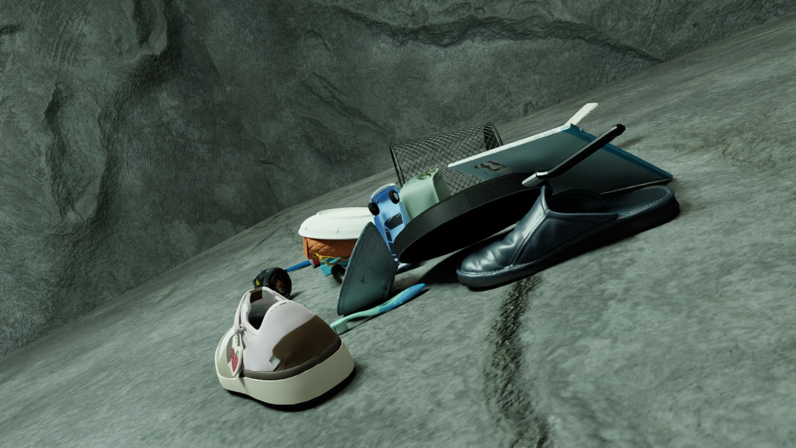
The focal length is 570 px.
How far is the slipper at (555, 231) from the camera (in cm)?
67.5
